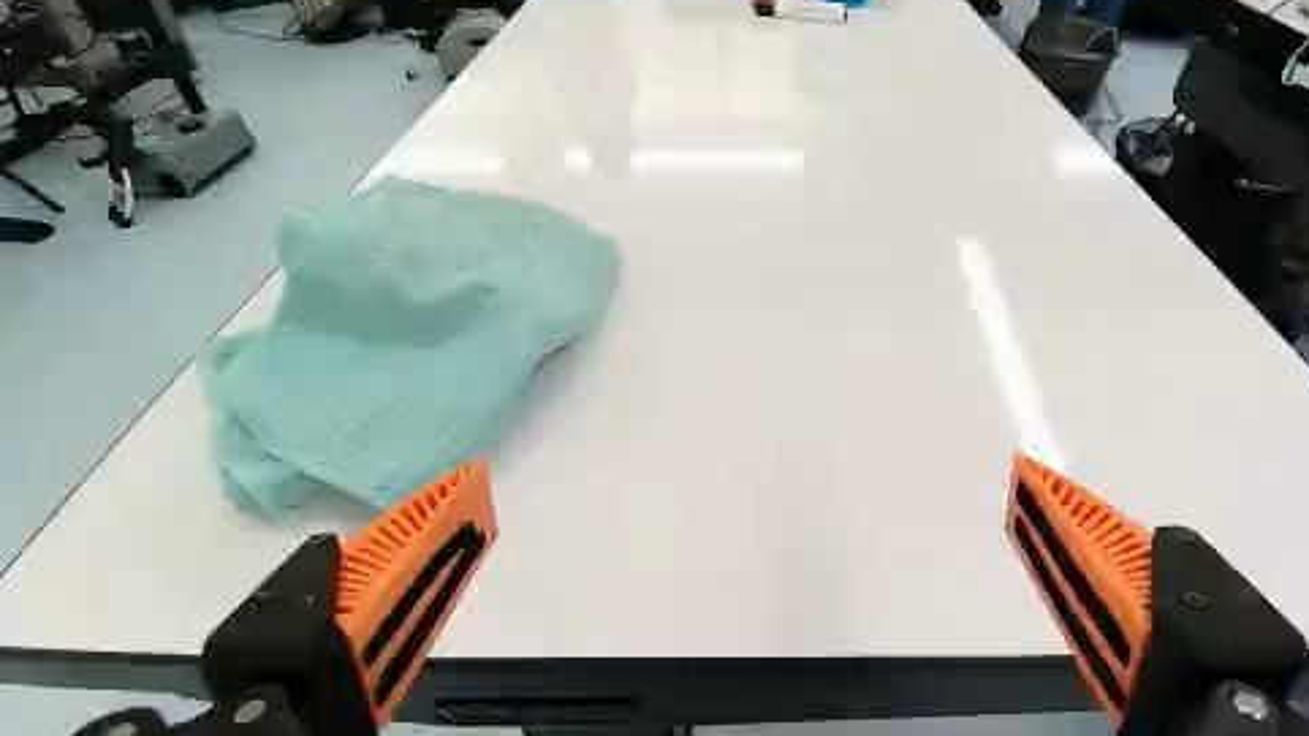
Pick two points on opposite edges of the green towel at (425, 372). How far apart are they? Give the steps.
Actual size: about 12.4 cm
Edge pixels: (286, 291), (511, 423)
Size in the image = sqrt((511 - 286)^2 + (423 - 291)^2) = 261 px
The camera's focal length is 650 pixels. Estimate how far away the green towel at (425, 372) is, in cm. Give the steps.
Depth = focal length * actual size / size in the image = 650 * 12.4 / 261 = 30.9 cm
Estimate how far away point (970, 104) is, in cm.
60.5
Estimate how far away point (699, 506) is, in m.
0.259
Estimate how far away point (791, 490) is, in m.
0.265
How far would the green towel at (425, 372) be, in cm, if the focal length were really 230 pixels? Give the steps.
Depth = focal length * actual size / size in the image = 230 * 12.4 / 261 = 10.9 cm
